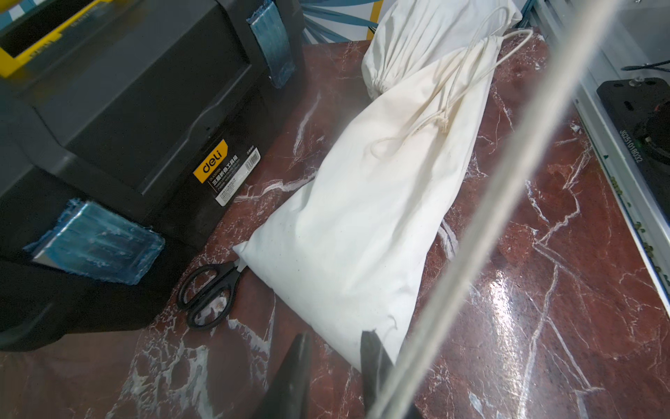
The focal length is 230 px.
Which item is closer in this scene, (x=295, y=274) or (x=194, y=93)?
(x=295, y=274)

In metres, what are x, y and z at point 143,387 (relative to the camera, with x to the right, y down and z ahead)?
(-0.196, 0.172, 0.240)

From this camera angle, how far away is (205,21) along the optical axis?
211 mm

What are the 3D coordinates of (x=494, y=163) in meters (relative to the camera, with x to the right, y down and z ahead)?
(0.204, -0.054, 0.298)

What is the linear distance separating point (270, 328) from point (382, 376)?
213mm

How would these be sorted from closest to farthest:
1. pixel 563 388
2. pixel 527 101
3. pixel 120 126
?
pixel 120 126 → pixel 563 388 → pixel 527 101

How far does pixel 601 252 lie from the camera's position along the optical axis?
0.784 feet

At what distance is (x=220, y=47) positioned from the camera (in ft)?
0.754

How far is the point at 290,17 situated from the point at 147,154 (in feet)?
0.742

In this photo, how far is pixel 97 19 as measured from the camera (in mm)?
201

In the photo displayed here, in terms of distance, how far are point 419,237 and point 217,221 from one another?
0.816ft

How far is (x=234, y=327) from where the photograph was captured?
10.02 inches

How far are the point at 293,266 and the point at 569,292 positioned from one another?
10.50 inches

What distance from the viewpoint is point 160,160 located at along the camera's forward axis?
21.1 cm

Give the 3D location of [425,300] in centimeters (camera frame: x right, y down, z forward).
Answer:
(9.4, 8.9, 24.2)

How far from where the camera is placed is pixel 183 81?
0.210 meters

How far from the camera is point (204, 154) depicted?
0.250m

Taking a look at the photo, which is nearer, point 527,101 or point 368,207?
point 368,207

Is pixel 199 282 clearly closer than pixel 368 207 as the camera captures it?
No

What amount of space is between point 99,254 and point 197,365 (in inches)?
5.49

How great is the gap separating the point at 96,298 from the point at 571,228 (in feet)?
1.507

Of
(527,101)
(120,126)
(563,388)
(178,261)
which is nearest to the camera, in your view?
(120,126)

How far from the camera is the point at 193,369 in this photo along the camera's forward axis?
0.242 m
